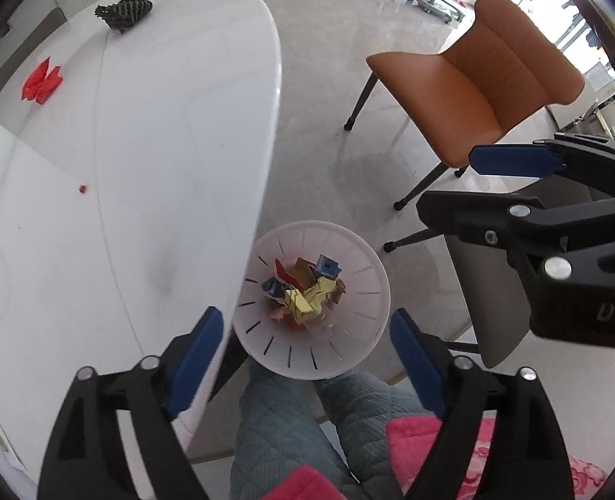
The estimated depth of the spot at pixel (461, 292) from the camera is 96.1 cm.
The estimated depth of the spot at pixel (443, 61) from the camera is 61.1 cm.
The estimated depth of the spot at pixel (390, 197) from the camera is 98.4 cm.
The estimated depth of the spot at pixel (163, 324) from the camera is 13.3 cm.
The estimated depth of the spot at pixel (380, 232) from the camera is 95.6 cm.
The estimated depth of the spot at pixel (376, 108) from the camera is 105.8 cm.
The depth of the spot at pixel (207, 202) is 14.7 cm.
The straight-line distance between the spot at pixel (390, 197) and the spot at pixel (443, 61) is 61.5 cm.
